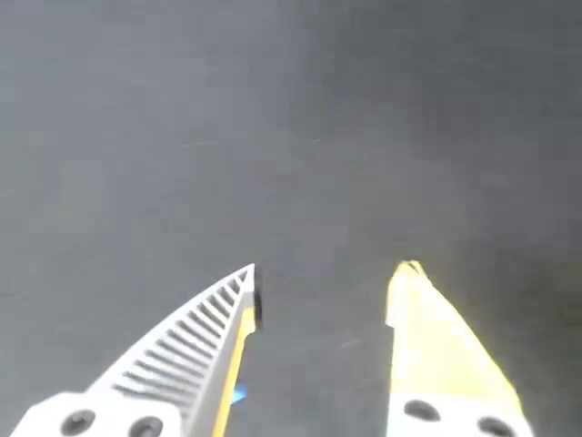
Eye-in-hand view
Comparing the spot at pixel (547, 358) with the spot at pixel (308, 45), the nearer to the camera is the spot at pixel (308, 45).
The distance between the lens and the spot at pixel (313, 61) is 0.154 m.
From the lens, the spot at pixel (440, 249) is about 0.172 m away.
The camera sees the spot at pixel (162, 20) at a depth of 0.155 m.
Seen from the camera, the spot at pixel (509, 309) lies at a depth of 0.176 m.
